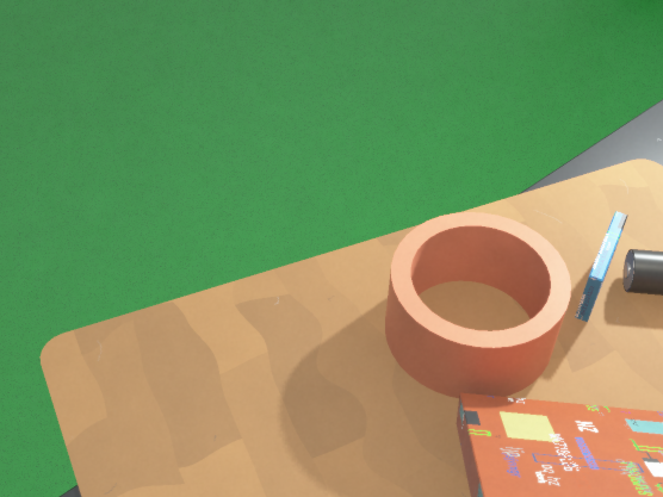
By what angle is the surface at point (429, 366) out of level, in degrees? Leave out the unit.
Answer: 90
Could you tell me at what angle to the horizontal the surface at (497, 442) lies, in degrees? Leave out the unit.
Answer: 38
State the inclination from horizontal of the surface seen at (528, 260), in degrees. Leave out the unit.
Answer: 90
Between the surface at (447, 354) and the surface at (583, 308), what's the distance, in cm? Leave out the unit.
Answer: 10
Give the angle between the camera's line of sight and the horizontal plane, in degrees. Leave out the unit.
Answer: 47
